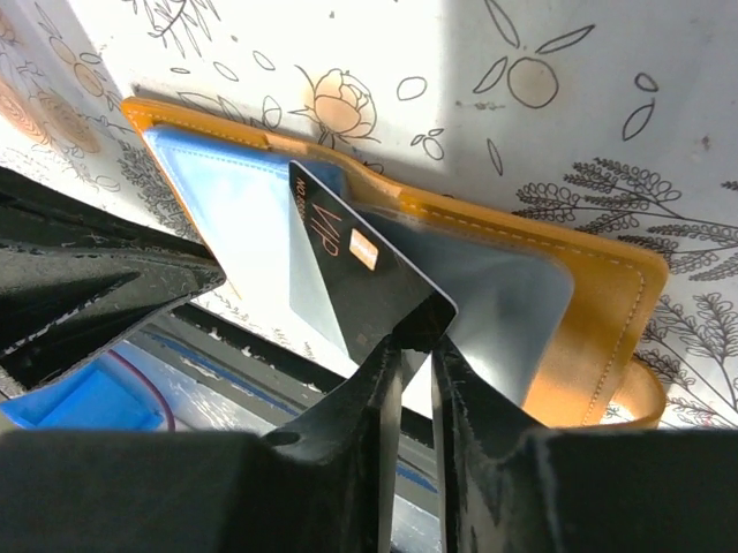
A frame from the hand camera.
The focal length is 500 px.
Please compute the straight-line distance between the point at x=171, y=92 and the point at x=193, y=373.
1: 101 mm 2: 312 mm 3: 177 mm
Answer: 2
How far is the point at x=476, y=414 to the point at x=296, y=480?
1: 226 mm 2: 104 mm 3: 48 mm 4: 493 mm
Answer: 3
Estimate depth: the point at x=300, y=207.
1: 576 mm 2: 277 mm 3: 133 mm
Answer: 3
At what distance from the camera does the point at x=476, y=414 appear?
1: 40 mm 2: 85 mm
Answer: 2
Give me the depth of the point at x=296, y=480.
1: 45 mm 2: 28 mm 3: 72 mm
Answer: 1
